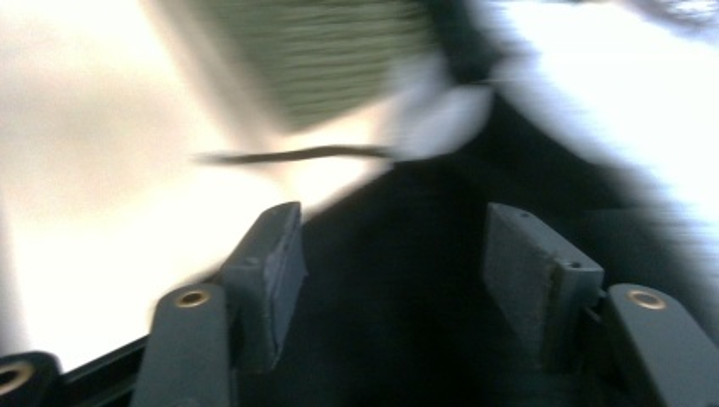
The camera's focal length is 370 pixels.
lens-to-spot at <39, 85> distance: 10.3 in
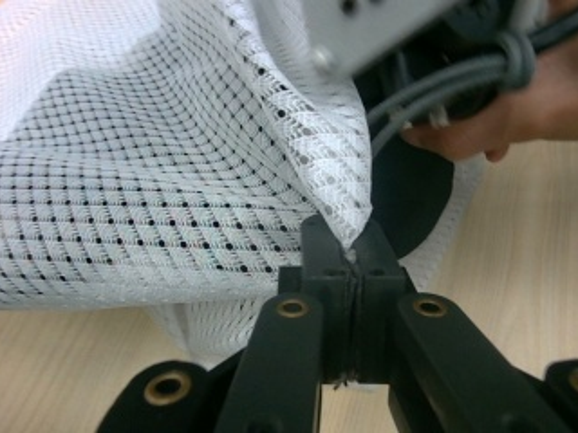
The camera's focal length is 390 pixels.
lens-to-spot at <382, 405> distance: 8.2 in
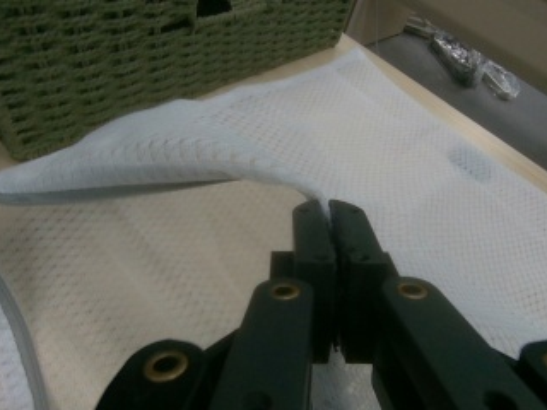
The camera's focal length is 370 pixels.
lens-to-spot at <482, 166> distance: 14.6 in
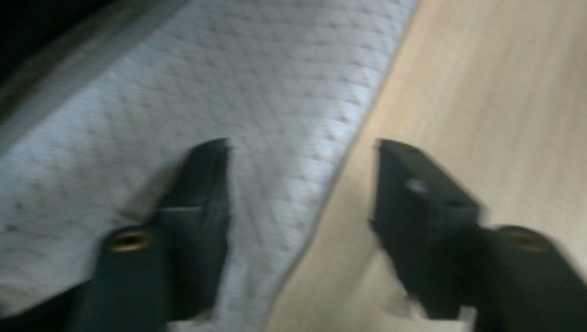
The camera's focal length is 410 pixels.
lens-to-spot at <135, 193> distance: 3.9 in
